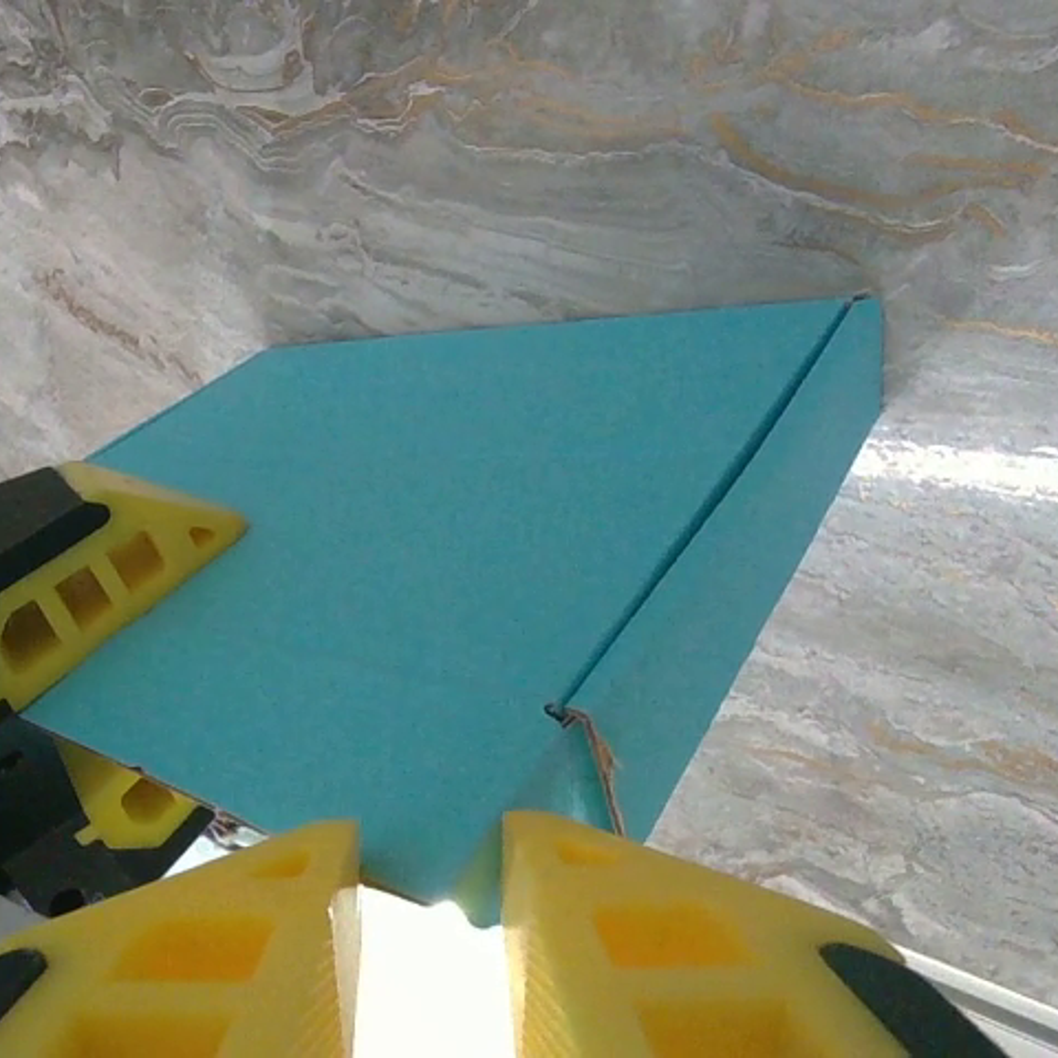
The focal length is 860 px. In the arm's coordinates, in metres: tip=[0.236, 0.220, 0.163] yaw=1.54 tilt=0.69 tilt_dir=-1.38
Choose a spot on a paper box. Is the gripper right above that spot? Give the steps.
Paper box: pixel (466, 532)
Spot straight below the gripper: (433, 855)
Gap right in the image ~ -0.035 m (as if seen from straight overhead; perspective puts the point's pixel right of the landing spot)
Gap up in the image ~ 0.000 m
Image right, in the arm's axes = (cos(yaw), sin(yaw)) = (cos(1.54), sin(1.54)) = (0.031, 1.000)
Image up, in the arm's axes = (-sin(yaw), cos(yaw)) = (-1.000, 0.031)
Move = gap right * image right + gap up * image up = -0.035 * (0.031, 1.000) + 0.000 * (-1.000, 0.031) = (-0.001, -0.035) m
New position = tip + move = (0.236, 0.220) + (-0.001, -0.035) = (0.235, 0.185) m
Length of the move = sqrt((-0.001)**2 + (-0.035)**2) = 0.035 m
Lined up (within 0.02 m)? 0.035 >= 0.02, so no
